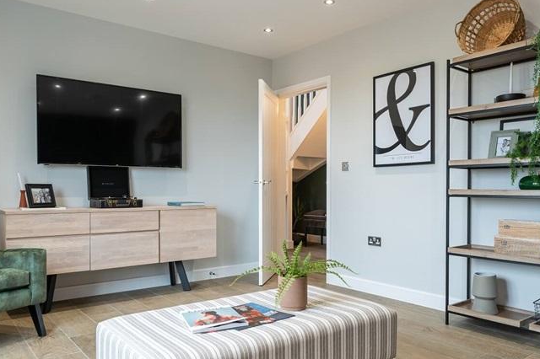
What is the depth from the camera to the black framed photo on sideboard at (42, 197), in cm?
362.1
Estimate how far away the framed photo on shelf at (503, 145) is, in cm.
298.6
